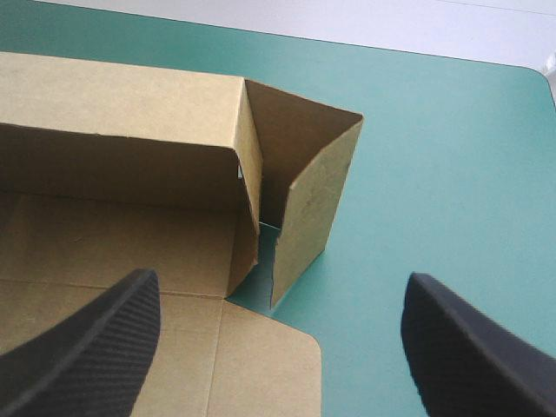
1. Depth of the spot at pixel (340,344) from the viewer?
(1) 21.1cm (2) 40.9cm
(2)
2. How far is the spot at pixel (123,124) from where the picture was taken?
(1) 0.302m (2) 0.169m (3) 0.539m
(1)
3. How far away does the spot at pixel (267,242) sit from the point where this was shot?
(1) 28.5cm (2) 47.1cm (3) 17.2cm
(2)
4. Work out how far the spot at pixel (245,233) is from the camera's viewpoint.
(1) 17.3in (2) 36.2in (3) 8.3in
(1)
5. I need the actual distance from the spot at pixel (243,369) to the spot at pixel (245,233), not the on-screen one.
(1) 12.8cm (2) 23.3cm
(1)
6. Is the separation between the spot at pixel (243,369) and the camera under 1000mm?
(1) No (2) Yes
(2)
